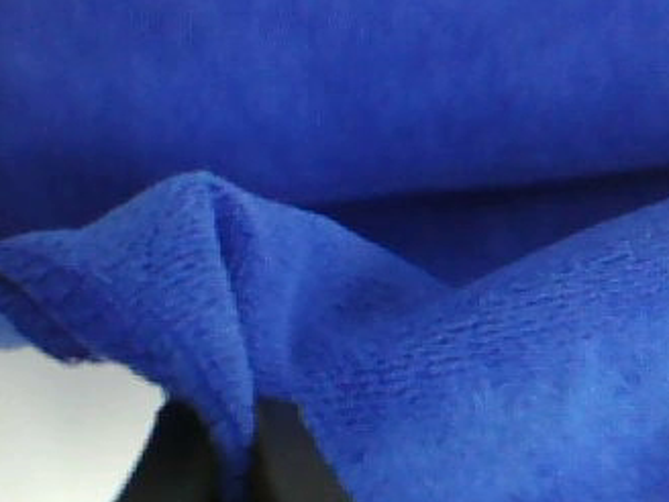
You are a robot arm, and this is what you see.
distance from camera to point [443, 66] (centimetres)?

Depth: 24.2 centimetres.

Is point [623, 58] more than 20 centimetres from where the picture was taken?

yes

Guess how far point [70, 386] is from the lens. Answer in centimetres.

The depth is 20.7 centimetres.

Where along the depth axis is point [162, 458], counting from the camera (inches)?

4.0 inches or so.

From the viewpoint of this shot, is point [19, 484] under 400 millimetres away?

yes

